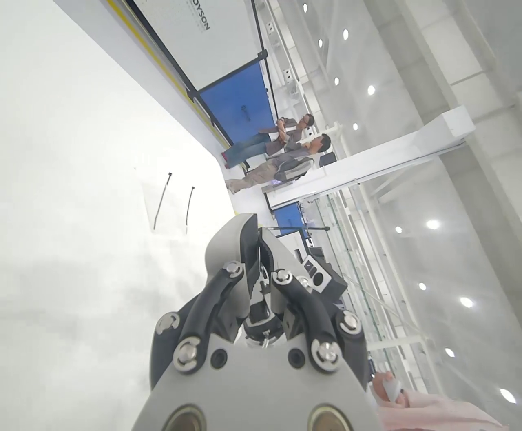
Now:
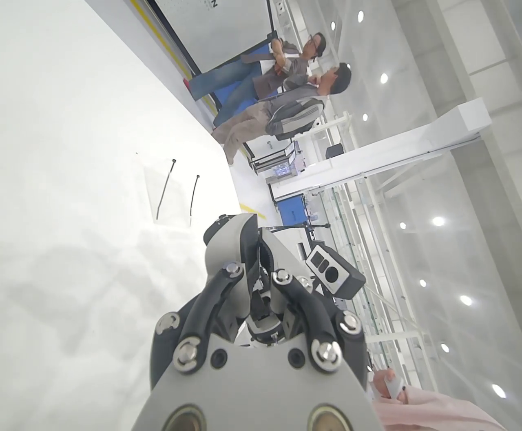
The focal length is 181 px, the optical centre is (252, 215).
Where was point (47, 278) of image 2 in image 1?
[52, 286]
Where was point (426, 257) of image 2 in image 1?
[423, 261]
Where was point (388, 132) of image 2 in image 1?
[378, 140]
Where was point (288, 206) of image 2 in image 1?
[285, 214]
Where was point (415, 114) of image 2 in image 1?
[402, 122]
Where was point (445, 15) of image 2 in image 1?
[423, 32]
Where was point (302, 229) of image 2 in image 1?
[298, 236]
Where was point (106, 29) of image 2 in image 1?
[107, 57]
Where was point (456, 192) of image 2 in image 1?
[448, 196]
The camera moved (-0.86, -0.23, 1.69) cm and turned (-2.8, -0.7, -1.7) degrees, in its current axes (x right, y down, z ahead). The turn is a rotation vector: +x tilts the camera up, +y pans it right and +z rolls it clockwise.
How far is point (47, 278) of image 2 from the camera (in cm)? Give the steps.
Match in image 1: (52, 286)
Lens distortion: small
Corrected for the turn = (52, 286) rotated by (2.8, 0.7, 1.7) degrees = (58, 269)
Disparity in x = 58 - 47 = 11 px
Pixels from centre = 58 - 252 = -194 px
Depth = (focal length * move right - pixels from centre * move ahead) / disparity = (181 * (-0.86) - (-194) * 1.69) / 11 = (-155.66 - (-327.86)) / 11 = 172.2 / 11 = 15.7 cm
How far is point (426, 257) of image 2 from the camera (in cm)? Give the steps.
Match in image 1: (423, 261)
Lens distortion: small
Corrected for the turn = (423, 261) rotated by (2.8, 0.7, 1.7) degrees = (424, 257)
Disparity in x = 424 - 426 = -2 px, too small to triangulate
Depth ~ 315.9 cm
